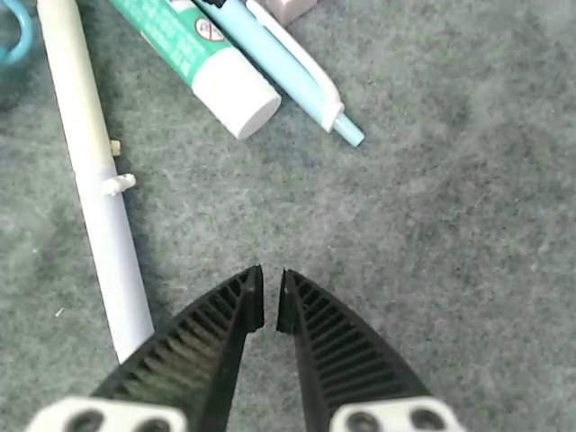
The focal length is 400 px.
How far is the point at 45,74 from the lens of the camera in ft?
0.471

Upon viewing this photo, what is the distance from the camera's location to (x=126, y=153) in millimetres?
143

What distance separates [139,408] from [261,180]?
0.285ft

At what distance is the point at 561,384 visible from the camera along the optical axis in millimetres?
140

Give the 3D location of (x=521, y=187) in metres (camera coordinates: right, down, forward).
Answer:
(0.082, -0.011, 0.149)

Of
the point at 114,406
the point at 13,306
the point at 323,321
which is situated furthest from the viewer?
the point at 13,306

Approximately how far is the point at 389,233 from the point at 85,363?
111 mm

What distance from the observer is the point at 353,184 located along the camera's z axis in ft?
0.477

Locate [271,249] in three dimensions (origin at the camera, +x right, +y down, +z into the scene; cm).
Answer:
(-0.9, 1.2, 14.1)

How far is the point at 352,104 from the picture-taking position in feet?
0.487

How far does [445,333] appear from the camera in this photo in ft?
0.462

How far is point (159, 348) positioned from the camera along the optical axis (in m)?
0.091

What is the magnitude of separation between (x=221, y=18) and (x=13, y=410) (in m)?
0.151

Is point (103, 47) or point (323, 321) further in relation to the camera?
point (103, 47)

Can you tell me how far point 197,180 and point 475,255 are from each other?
0.336ft

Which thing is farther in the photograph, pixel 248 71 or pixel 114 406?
pixel 248 71

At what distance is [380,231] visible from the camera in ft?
0.471
